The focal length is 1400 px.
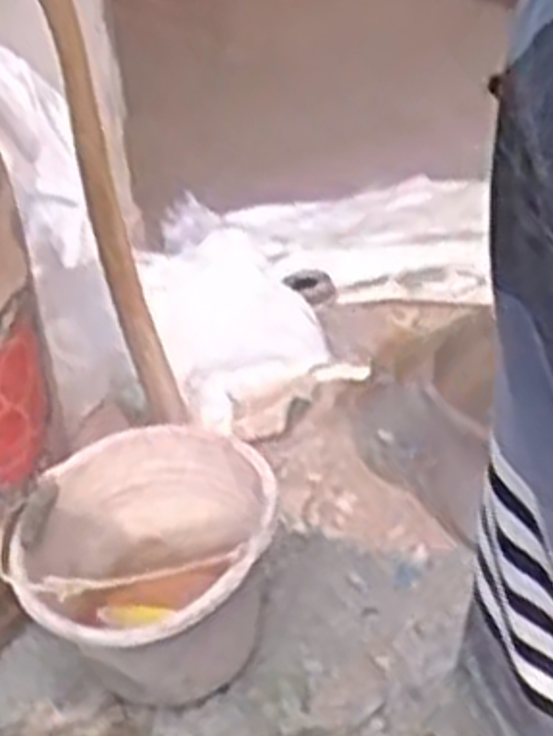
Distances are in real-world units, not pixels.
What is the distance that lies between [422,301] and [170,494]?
654 mm

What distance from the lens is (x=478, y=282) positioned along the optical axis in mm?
2093

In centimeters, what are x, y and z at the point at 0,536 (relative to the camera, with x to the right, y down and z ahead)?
(-26.8, 16.4, 133.8)

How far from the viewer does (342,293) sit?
2.087m

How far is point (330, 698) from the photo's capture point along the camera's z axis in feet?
4.677

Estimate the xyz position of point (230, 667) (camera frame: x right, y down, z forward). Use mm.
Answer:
(-48, 315, 1445)

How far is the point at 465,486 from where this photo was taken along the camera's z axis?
1.650 m

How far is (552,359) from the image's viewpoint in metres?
0.285

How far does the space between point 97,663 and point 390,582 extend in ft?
1.118

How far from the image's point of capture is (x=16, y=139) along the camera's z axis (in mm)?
2021

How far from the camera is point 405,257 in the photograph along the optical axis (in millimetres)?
2224

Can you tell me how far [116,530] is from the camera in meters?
1.473

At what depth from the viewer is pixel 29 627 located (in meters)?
1.493

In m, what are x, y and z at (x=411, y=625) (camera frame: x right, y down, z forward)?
(0.146, 0.278, 1.500)
